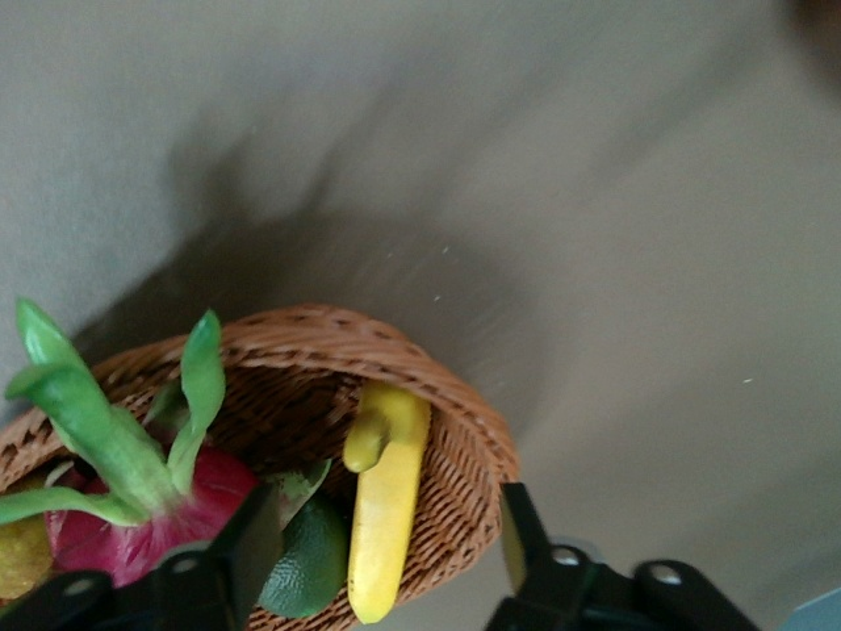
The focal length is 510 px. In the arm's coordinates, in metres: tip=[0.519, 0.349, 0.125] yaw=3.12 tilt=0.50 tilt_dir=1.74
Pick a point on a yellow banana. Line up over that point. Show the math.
Yellow banana: at (389, 430)
Going straight down, the gripper lands at: (379, 370)
Gap right in the picture ≈ 0.002 m
Gap up in the picture ≈ -0.031 m
Picture right, in the arm's axes = (cos(yaw), sin(yaw)) = (cos(3.12), sin(3.12)) = (-1.000, 0.022)
Picture up, in the arm's axes = (-sin(yaw), cos(yaw)) = (-0.022, -1.000)
Move = gap right × picture right + gap up × picture up = 0.002 × (-1.000, 0.022) + (-0.031) × (-0.022, -1.000) = (-0.001, 0.031) m
Target = tip + move = (0.519, 0.349) + (-0.001, 0.031) = (0.518, 0.380) m
Distance to move = √((-0.001)² + 0.031²) = 0.031 m
Lined up before the move (within 0.02 m)? 0.031 ≥ 0.02, so no
